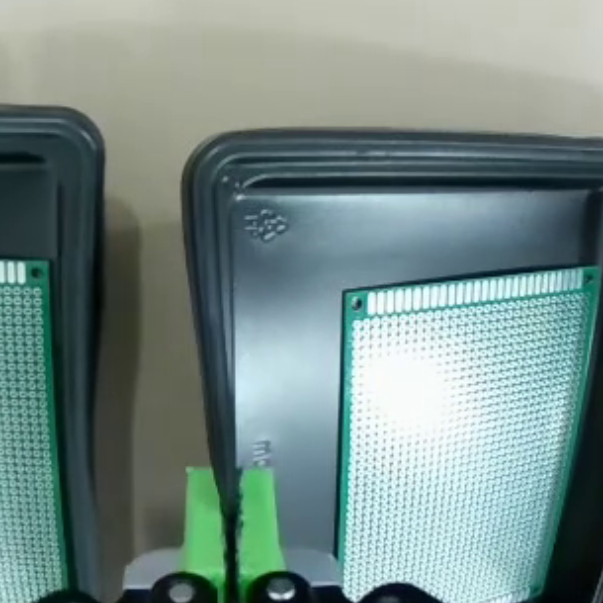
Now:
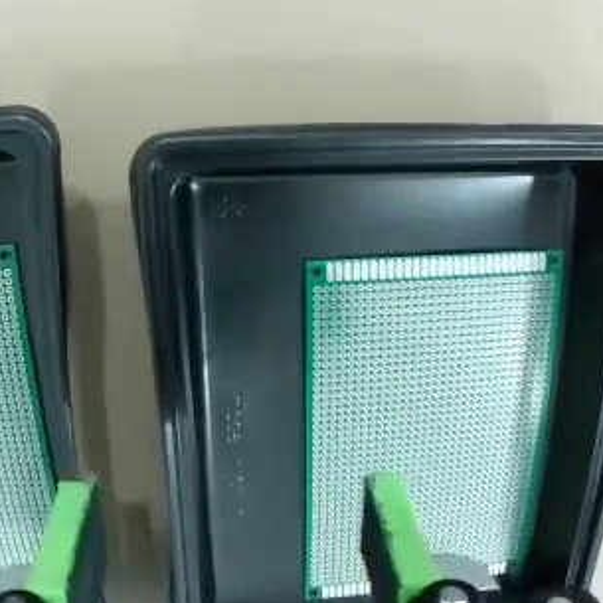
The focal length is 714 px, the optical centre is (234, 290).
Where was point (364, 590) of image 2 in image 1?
out of view
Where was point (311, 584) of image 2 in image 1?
out of view
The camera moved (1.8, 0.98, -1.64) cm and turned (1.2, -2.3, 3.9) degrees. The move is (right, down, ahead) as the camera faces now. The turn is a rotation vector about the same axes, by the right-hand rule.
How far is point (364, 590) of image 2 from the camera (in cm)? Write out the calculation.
Same point in image 1: out of view, so can't triangulate
Estimated depth ≈ 23.5 cm
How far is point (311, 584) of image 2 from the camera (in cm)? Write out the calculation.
Same point in image 1: out of view, so can't triangulate
Estimated depth ≈ 23.1 cm
